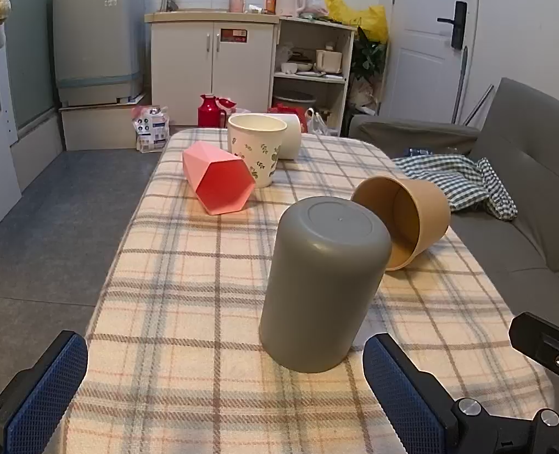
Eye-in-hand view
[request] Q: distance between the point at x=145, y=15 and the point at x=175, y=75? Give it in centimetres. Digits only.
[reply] 41
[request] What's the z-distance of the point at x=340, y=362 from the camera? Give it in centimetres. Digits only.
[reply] 23
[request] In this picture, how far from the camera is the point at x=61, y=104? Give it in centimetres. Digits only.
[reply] 164
